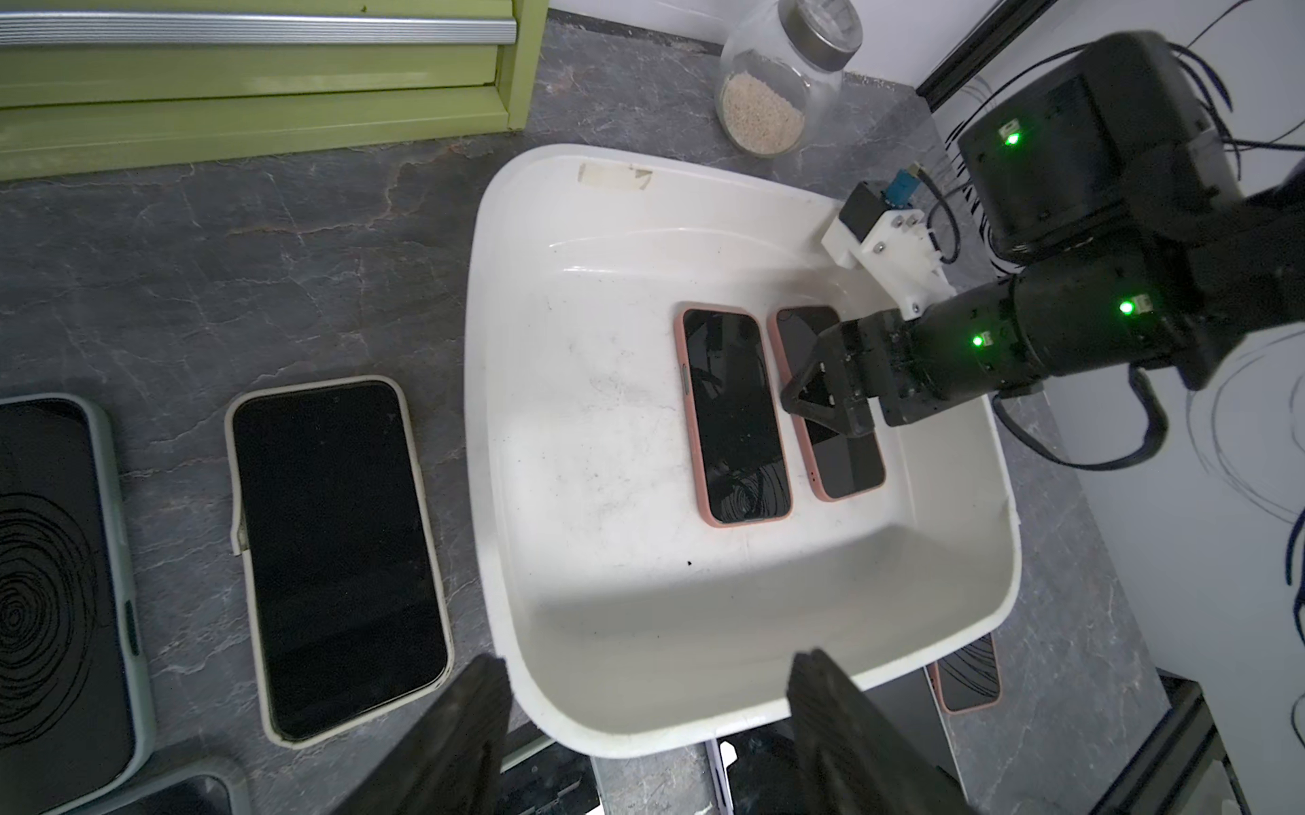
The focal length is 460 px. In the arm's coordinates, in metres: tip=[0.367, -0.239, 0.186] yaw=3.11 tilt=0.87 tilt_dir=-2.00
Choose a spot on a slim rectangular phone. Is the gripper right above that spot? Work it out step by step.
Slim rectangular phone: at (332, 545)
Where the gripper would land: (516, 609)
Error right in the picture ~ -0.087 m
Error up in the picture ~ 0.029 m
Picture right, in the arm's axes = (cos(yaw), sin(yaw)) = (cos(3.11), sin(3.11)) = (-1.000, 0.032)
Picture up, in the arm's axes = (-sin(yaw), cos(yaw)) = (-0.032, -1.000)
Move = error right * picture right + error up * picture up = -0.087 * (-1.000, 0.032) + 0.029 * (-0.032, -1.000) = (0.086, -0.032) m
Target = tip + move = (0.367, -0.239) + (0.086, -0.032) = (0.453, -0.271) m
Length of the move = sqrt(0.086**2 + (-0.032)**2) = 0.092 m
Lined up (within 0.02 m)? 0.092 >= 0.02, so no
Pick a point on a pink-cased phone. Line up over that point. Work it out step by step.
Pink-cased phone: at (695, 307)
Where the gripper would land: (516, 609)
Error right in the picture ~ 0.114 m
Error up in the picture ~ 0.193 m
Picture right, in the arm's axes = (cos(yaw), sin(yaw)) = (cos(3.11), sin(3.11)) = (-1.000, 0.032)
Picture up, in the arm's axes = (-sin(yaw), cos(yaw)) = (-0.032, -1.000)
Move = error right * picture right + error up * picture up = 0.114 * (-1.000, 0.032) + 0.193 * (-0.032, -1.000) = (-0.120, -0.189) m
Target = tip + move = (0.367, -0.239) + (-0.120, -0.189) = (0.247, -0.428) m
Length of the move = sqrt((-0.120)**2 + (-0.189)**2) = 0.224 m
Lined up already (within 0.02 m)? 0.224 >= 0.02, so no
